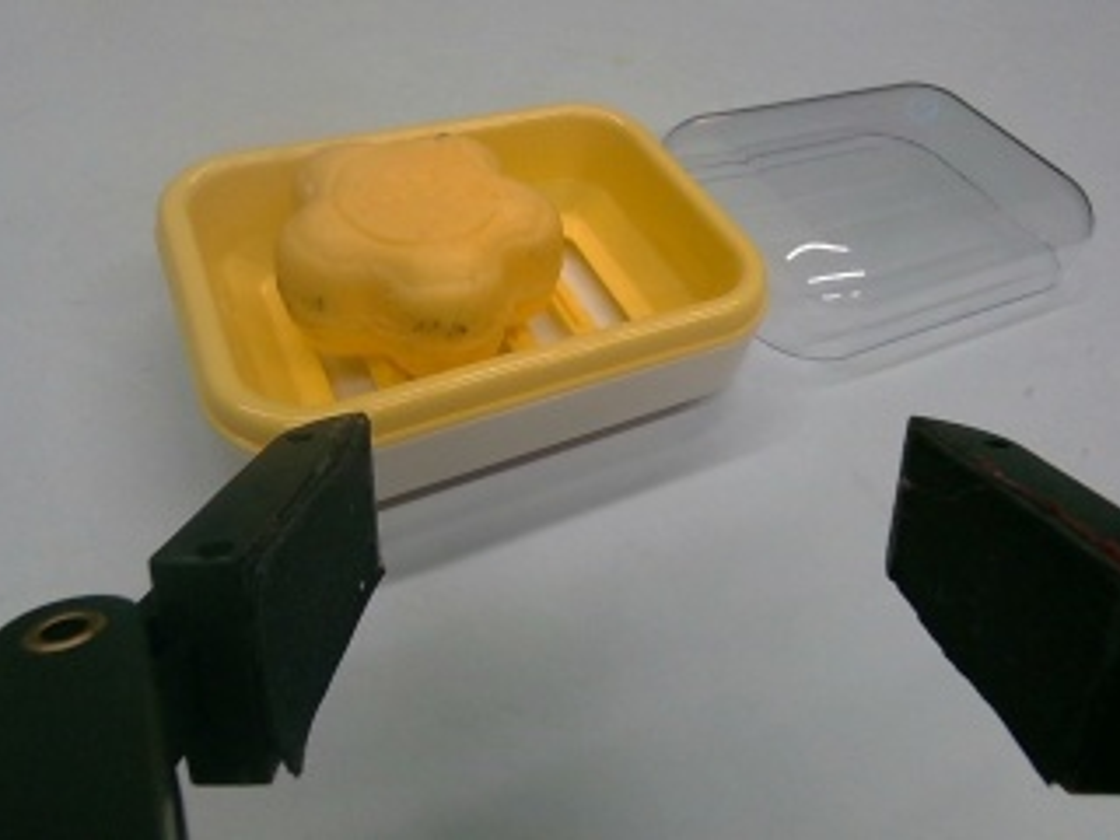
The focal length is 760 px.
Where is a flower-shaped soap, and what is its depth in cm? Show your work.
Position in the image: (421, 239)
Edge pixels: (278, 255), (561, 255)
Span in pixels = 561 − 278 = 283 px
Actual span ≈ 6.1 cm
Distance from the camera = focal length × actual span / span in pixels = 760 × 6.1 / 283 = 16.4 cm
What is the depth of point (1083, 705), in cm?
6.8
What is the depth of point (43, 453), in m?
0.168
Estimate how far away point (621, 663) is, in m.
0.154
